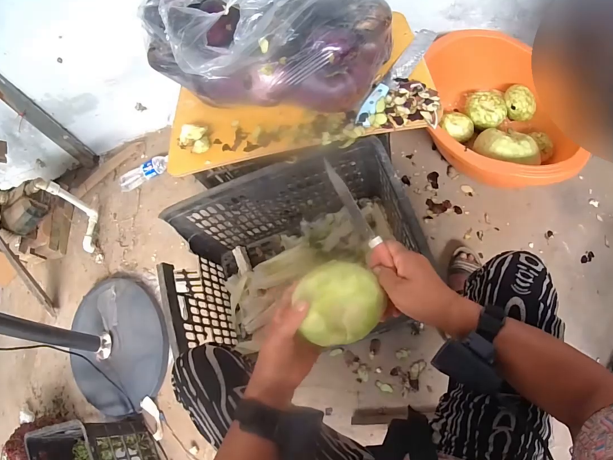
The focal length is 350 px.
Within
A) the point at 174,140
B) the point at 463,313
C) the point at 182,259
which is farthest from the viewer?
the point at 182,259

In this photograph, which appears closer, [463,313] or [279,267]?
[463,313]

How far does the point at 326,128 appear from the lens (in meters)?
0.644

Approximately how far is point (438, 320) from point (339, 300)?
0.355ft

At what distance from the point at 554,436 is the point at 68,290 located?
54.60 inches

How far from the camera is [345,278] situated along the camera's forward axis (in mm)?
376

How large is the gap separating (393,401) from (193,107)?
833mm

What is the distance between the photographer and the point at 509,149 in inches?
27.88

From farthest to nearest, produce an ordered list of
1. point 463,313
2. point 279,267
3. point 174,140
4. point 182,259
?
point 182,259 → point 279,267 → point 174,140 → point 463,313

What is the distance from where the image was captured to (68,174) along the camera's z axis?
48.20 inches

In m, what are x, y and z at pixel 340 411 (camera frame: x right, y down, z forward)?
(0.076, 0.418, 0.718)

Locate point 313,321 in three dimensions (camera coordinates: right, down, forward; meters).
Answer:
(0.007, 0.098, 0.363)

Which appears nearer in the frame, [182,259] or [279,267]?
[279,267]

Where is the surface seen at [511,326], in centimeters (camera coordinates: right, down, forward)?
(20.1, 9.0, 28.8)

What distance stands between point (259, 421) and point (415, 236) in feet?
2.012

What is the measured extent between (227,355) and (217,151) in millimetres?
438

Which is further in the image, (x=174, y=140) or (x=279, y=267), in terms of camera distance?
(x=279, y=267)

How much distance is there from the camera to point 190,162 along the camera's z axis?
0.713m

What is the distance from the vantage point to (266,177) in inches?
26.67

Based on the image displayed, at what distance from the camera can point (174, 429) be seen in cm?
76.1

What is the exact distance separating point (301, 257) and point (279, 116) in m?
0.331

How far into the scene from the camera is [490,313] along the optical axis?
302mm

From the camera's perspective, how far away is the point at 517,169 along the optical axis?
62.5cm
